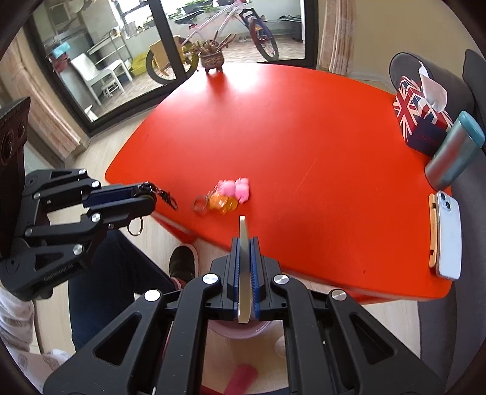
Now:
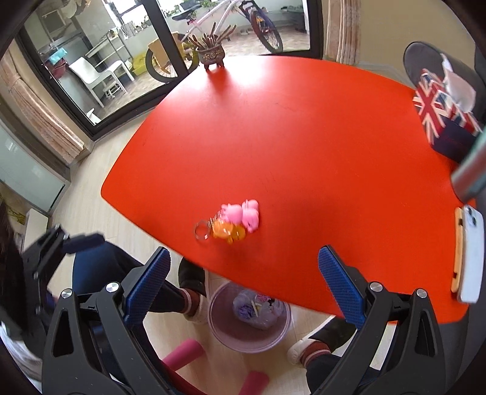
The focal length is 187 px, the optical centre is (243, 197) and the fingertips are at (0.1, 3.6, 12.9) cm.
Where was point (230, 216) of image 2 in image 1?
[225, 189]
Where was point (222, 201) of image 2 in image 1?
[219, 179]
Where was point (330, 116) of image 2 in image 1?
[315, 117]
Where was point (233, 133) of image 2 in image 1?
[229, 130]
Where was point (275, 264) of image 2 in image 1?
[262, 230]
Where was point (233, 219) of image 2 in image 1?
[227, 192]
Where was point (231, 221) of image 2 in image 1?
[226, 194]
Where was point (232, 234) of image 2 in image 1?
[226, 205]
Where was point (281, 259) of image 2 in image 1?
[267, 226]
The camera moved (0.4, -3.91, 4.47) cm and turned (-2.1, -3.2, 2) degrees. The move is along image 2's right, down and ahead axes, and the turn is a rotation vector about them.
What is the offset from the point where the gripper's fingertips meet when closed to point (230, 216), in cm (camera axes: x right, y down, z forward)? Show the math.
Match in image 1: (225, 189)
Lens distortion: small
With the camera's turn undone = (225, 189) rotated by (2.1, 3.2, -2) degrees = (235, 183)
Shift in y = 183 − 216 = -33 px
Pixels from centre = 183 − 197 = -14 px
Depth = (focal length × move down − pixels from centre × move ahead) / shift = (187 × (-3.91) − (-14) × 4.47) / (-33) = (-731.17 − (-62.58)) / (-33) = -668.59 / (-33) = 20.3 cm
Right of the camera = (x − centre x) × depth / focal length = (230 − 243) × 20.3 / 187 = -1.4 cm
Down from the camera = (y − centre y) × depth / focal length = (216 − 197) × 20.3 / 187 = 2.1 cm
Offset = (right, down, depth) − fingertips = (-1.4, 2.1, 20.3) − (0.1, 3.6, 12.9) = (-1.5, -1.5, 7.4) cm
Would closing now pinch that exact spot? no
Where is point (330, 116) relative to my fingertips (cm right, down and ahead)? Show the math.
Match in image 1: (315, 117)
Lens distortion: significant, but it mostly cancels in the depth
With the camera's turn undone = (315, 117) rotated by (2.1, 3.2, -2) degrees = (326, 104)
Shift in y = 104 − 116 = -12 px
Pixels from centre = 104 − 197 = -93 px
Depth = (focal length × move down − pixels from centre × move ahead) / shift = (187 × (-3.91) − (-93) × 4.47) / (-12) = (-731.17 − (-415.71)) / (-12) = -315.46 / (-12) = 26.3 cm
Right of the camera ≈ 14.3 cm
Down from the camera ≈ -13.3 cm
Offset = (right, down, depth) − fingertips = (14.3, -13.3, 26.3) − (0.1, 3.6, 12.9) = (14.2, -16.9, 13.4) cm
Would closing now pinch that exact spot? no
